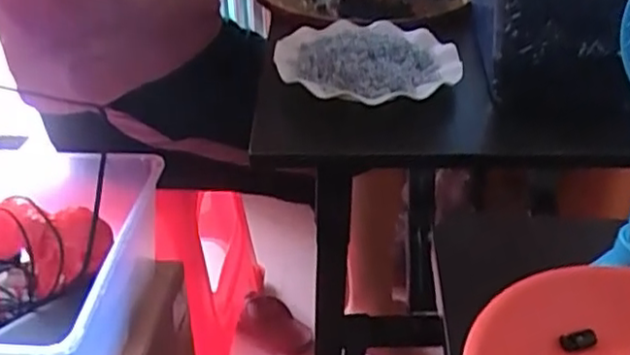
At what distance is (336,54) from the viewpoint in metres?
0.66

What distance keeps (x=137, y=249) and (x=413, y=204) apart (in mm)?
346

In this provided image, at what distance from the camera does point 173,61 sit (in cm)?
89.4

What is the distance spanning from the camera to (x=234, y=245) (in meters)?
1.44

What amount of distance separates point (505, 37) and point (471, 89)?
0.198ft

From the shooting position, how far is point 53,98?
34.82 inches

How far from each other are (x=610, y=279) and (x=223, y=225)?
111.6 cm

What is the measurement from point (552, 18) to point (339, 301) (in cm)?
36.3

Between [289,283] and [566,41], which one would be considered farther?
[289,283]

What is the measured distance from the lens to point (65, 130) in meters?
0.93

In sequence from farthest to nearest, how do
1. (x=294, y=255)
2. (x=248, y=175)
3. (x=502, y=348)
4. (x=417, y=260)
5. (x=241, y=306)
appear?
1. (x=294, y=255)
2. (x=241, y=306)
3. (x=248, y=175)
4. (x=417, y=260)
5. (x=502, y=348)

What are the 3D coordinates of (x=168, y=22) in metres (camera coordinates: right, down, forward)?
(-0.161, -0.171, 0.759)

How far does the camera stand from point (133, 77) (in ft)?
3.11

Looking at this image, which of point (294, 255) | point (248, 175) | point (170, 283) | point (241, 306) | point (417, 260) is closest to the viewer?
point (417, 260)

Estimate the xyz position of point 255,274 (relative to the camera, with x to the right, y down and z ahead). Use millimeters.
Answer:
(-129, 212, 1501)

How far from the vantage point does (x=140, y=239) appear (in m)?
0.83

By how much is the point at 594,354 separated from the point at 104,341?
21.33 inches

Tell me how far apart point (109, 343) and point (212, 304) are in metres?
0.53

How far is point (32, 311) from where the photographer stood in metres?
0.75

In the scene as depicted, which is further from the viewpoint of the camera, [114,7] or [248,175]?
[248,175]

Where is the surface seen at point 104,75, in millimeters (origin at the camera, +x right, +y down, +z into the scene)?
(-290, -142, 955)

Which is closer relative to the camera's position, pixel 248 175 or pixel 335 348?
pixel 335 348

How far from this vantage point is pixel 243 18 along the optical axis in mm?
1213
